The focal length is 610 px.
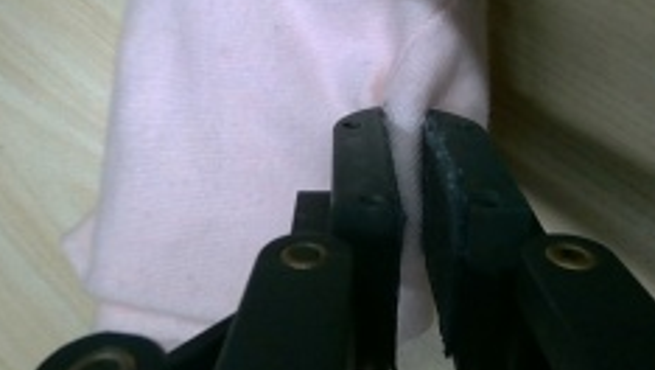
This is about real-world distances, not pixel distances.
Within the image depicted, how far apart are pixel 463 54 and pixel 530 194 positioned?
0.043 meters

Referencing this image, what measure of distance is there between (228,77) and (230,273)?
3.7 cm

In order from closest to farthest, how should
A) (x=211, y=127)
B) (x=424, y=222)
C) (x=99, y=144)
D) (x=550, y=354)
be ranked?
(x=550, y=354) → (x=424, y=222) → (x=211, y=127) → (x=99, y=144)

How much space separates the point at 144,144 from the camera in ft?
0.405

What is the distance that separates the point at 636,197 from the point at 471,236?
68 millimetres

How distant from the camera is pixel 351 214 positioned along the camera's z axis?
76 mm

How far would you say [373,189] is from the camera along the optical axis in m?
0.079

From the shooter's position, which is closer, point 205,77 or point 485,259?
point 485,259

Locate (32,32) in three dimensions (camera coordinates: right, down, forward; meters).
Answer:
(-0.083, -0.043, 0.171)

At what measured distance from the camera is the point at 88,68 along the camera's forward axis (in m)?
0.165

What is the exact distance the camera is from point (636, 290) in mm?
64

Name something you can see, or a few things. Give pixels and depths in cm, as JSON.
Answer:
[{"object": "soft pink folded cloth", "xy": [275, 93], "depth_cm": 11.3}]

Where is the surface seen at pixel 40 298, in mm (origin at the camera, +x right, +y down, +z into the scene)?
(-76, 30, 168)

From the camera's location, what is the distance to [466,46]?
4.04 inches

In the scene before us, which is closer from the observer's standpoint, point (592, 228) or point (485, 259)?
point (485, 259)

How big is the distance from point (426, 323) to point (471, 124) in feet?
0.119

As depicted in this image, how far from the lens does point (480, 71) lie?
106mm

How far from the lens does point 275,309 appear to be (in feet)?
0.208
